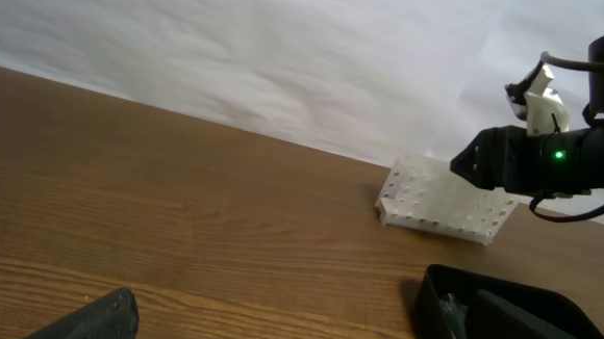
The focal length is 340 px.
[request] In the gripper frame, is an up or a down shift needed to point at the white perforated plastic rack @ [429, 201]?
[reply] Down
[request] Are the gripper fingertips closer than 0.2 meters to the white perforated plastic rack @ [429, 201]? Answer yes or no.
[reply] No
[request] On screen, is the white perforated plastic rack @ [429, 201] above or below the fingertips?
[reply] Above
